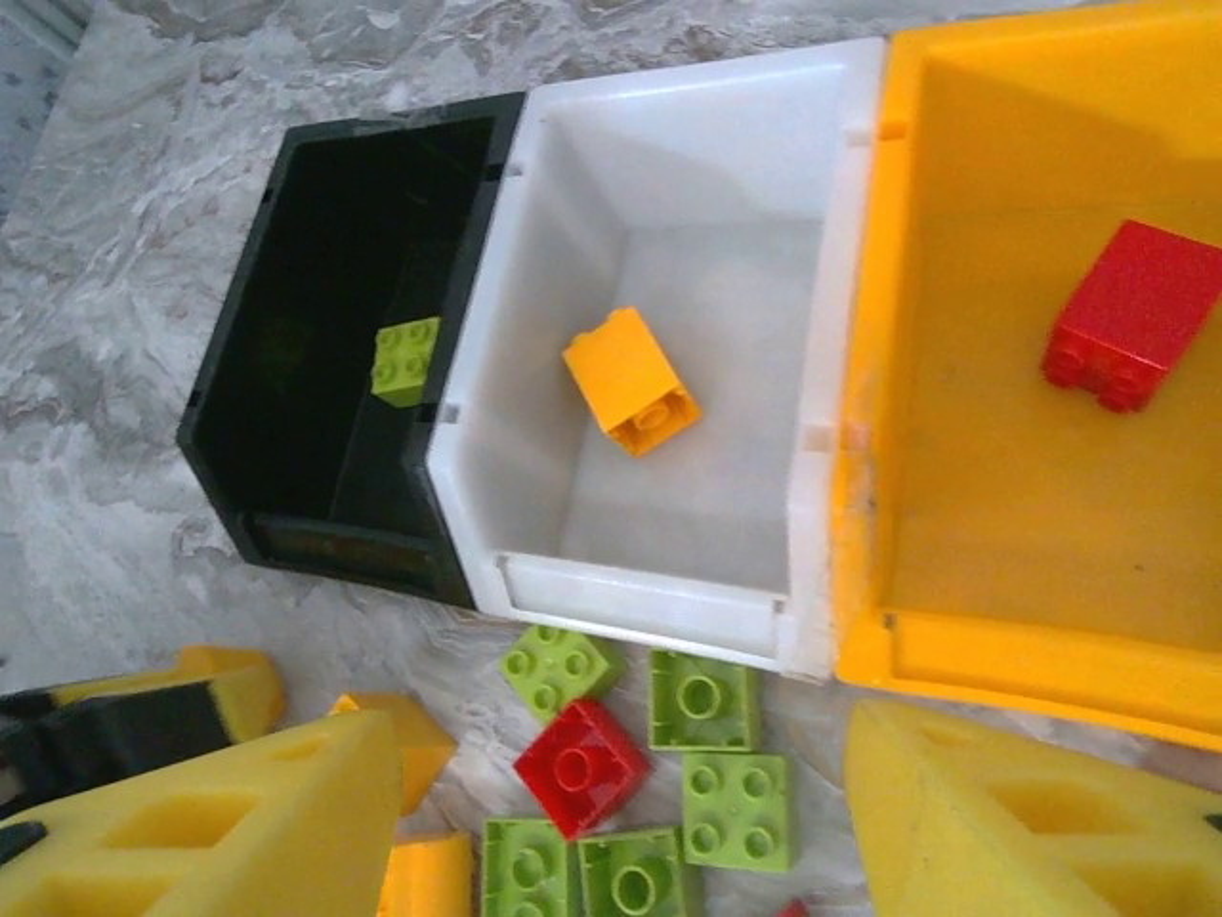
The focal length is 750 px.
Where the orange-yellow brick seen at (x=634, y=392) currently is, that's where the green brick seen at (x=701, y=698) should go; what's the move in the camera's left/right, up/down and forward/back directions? left 2.1 centimeters, up 9.9 centimeters and forward 2.3 centimeters
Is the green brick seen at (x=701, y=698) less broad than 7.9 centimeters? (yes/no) yes
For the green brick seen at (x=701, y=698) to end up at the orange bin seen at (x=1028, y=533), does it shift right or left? right
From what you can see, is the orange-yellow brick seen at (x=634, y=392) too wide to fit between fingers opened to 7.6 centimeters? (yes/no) no
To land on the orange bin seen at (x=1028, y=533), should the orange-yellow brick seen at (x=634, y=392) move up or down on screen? down
